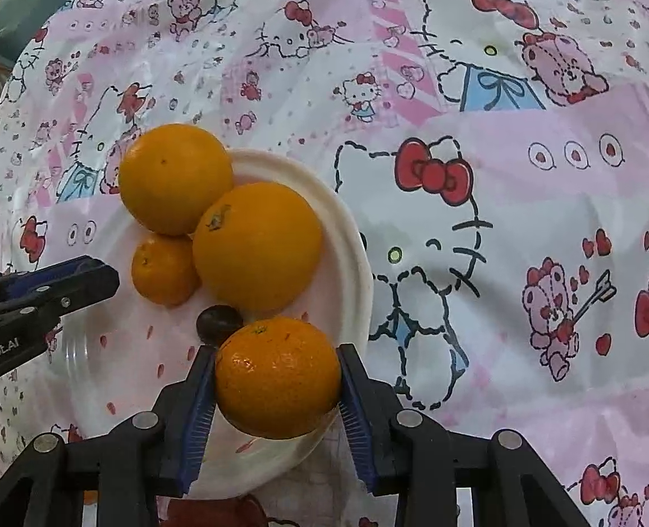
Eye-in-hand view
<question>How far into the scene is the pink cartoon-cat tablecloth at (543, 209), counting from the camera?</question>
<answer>0.135m</answer>
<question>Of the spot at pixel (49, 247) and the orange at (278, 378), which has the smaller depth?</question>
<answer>the orange at (278, 378)</answer>
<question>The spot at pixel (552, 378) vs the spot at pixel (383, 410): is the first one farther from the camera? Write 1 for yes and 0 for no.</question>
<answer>1</answer>
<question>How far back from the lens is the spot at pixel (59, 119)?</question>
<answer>0.275m</answer>
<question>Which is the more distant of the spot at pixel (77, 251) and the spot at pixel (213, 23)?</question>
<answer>the spot at pixel (213, 23)</answer>
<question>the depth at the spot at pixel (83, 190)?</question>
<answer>0.238m</answer>
